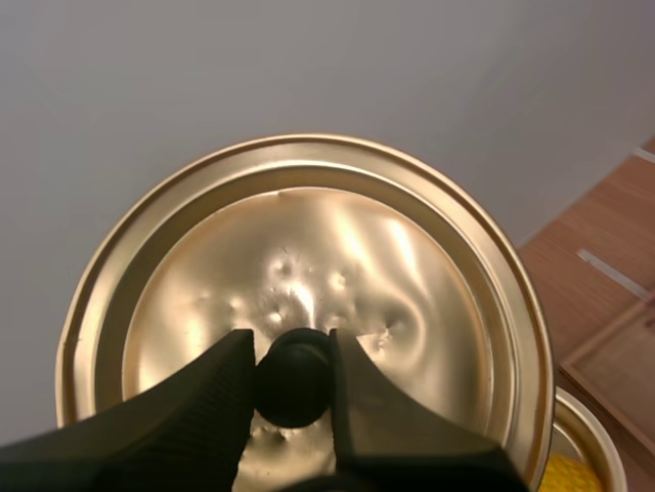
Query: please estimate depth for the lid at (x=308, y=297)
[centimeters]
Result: approx. 14 centimeters
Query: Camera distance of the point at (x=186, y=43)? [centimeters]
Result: approx. 25 centimeters
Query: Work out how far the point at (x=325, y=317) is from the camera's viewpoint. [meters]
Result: approx. 0.14 meters
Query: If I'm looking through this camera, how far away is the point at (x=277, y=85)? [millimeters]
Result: approx. 284 millimeters
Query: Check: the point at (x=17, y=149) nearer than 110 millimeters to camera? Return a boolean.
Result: false
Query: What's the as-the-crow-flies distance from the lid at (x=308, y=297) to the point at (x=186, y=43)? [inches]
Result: approx. 8 inches
